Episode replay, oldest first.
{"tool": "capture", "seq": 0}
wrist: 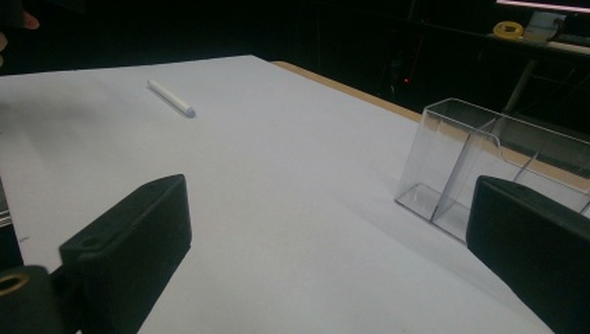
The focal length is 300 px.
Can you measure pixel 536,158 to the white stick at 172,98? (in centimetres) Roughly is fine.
44 centimeters
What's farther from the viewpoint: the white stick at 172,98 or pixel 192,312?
the white stick at 172,98
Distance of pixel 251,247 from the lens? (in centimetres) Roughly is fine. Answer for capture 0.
24 centimeters
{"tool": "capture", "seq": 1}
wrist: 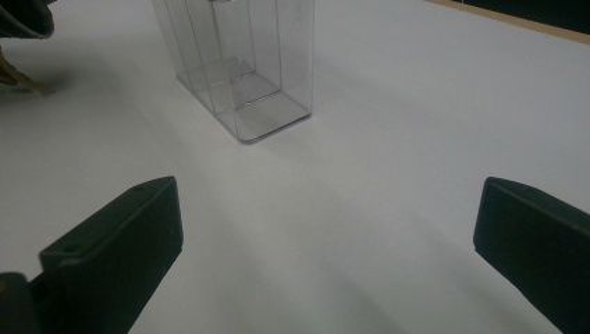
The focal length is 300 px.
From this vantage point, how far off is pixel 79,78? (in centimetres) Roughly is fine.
27 centimeters
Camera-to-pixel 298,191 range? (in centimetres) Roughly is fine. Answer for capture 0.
31 centimeters
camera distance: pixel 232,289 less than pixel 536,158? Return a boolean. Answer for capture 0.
true
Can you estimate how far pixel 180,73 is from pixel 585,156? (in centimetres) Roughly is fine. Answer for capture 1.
29 centimeters
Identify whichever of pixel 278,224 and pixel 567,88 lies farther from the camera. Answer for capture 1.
pixel 567,88
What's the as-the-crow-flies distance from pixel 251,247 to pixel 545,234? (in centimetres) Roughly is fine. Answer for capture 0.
20 centimeters
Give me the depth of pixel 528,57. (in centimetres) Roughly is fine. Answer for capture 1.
29 centimeters
